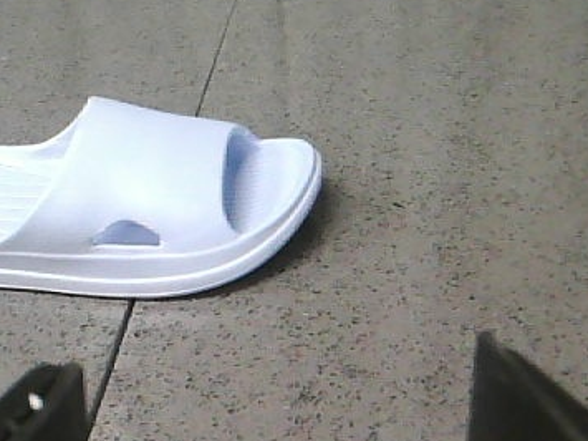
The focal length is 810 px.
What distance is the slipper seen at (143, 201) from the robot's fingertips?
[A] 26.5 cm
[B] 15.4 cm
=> [A]
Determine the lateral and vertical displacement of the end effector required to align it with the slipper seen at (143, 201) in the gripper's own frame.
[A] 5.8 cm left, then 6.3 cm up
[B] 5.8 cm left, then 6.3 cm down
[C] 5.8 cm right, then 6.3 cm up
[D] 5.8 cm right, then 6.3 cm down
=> [B]
